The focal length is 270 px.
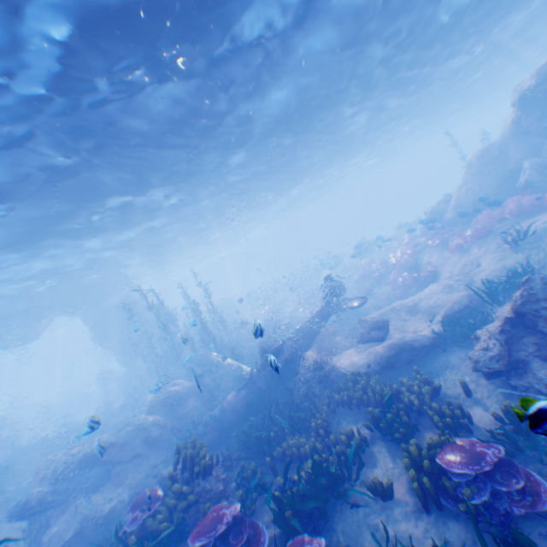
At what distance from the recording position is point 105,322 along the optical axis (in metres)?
28.8

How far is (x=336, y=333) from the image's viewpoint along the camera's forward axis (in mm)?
14227

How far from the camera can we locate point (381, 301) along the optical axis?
822 inches

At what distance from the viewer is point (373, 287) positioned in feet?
79.3

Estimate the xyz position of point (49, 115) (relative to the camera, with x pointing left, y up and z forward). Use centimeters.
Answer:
(696, 491, 852)

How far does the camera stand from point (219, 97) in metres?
11.5

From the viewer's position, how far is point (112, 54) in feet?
25.0

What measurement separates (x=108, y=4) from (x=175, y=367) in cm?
2427

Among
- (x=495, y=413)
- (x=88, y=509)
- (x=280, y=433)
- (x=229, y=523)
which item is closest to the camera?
(x=229, y=523)

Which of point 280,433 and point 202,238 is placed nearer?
point 280,433

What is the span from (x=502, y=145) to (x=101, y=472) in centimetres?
2869

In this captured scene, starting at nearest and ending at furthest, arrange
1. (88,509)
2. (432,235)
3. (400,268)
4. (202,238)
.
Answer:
(88,509) < (432,235) < (400,268) < (202,238)

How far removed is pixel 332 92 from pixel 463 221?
12484 mm

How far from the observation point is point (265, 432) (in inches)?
340

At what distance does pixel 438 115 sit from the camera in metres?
33.8

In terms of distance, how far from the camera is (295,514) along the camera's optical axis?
20.0ft

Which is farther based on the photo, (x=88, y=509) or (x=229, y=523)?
(x=88, y=509)

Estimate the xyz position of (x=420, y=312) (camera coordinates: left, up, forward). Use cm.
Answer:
(-688, -182, 1277)

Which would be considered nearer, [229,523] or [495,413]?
[229,523]

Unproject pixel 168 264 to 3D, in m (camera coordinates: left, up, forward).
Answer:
(16.63, 1.43, 43.44)

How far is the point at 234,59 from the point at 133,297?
25.2 metres

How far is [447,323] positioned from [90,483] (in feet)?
53.6

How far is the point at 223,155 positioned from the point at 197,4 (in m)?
9.20
